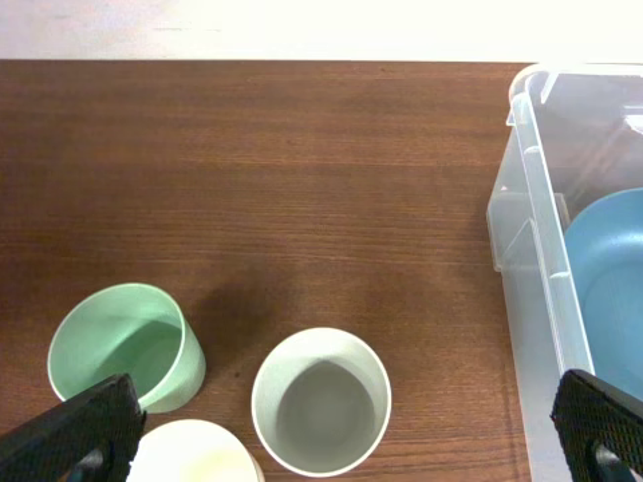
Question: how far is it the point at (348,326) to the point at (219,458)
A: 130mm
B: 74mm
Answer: A: 130mm

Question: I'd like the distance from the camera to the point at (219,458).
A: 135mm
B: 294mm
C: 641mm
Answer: B: 294mm

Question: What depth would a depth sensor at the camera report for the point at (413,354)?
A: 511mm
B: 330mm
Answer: B: 330mm

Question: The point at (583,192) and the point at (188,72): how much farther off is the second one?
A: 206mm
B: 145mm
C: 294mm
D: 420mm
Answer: B: 145mm

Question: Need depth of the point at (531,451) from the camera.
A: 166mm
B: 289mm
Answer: B: 289mm

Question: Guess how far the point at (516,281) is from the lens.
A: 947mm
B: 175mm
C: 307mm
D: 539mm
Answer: C: 307mm

